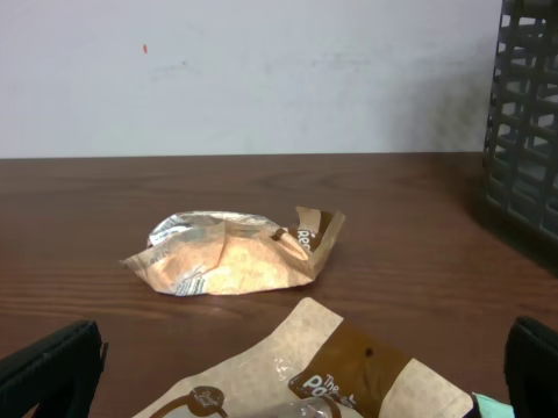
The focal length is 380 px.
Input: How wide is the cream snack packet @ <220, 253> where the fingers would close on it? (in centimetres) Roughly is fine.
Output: 8 cm
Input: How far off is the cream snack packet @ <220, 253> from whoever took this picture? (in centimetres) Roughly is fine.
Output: 34 cm
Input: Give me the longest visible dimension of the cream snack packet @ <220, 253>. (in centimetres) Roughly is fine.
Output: 18 cm
